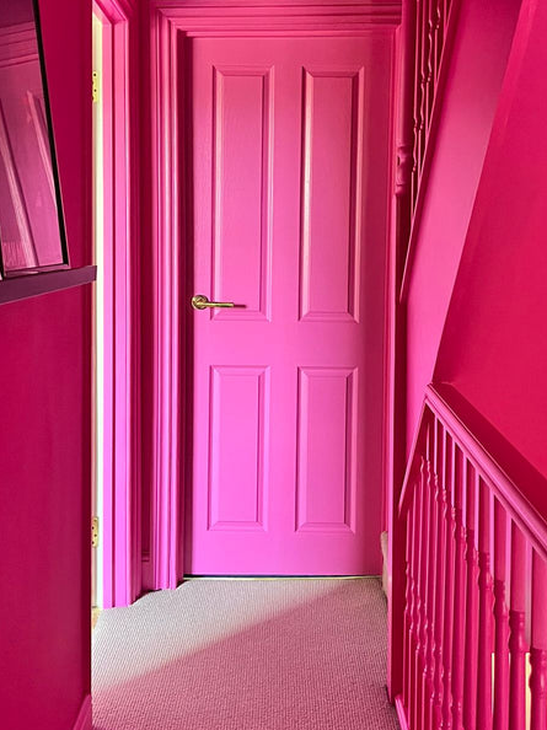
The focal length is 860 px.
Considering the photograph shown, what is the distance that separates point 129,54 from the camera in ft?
9.92

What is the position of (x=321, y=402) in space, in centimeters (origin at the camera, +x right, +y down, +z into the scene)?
(19, 14, 343)

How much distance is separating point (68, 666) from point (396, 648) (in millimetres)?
930

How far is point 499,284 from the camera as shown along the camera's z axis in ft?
5.76

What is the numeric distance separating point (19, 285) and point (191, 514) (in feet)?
7.38

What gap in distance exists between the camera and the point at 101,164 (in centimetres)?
306

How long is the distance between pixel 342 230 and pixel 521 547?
87.4 inches

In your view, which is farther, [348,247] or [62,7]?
[348,247]

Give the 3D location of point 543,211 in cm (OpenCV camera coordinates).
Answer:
(52, -29, 162)

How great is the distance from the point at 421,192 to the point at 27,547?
1.21 metres

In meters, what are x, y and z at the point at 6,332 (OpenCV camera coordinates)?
(-0.52, -0.07, 1.66)

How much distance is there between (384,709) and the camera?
264 centimetres

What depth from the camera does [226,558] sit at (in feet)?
11.6

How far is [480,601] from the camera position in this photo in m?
1.50

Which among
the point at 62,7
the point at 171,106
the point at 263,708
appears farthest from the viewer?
the point at 171,106

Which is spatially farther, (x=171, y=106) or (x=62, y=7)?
(x=171, y=106)

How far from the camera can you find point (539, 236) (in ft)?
5.47

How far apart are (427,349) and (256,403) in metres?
1.38

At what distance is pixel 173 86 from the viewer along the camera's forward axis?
3.14 m

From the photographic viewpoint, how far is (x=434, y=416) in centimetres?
197

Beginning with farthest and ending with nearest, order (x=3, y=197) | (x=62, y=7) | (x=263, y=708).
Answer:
(x=263, y=708) → (x=62, y=7) → (x=3, y=197)

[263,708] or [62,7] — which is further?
[263,708]

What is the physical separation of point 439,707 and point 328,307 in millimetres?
1754
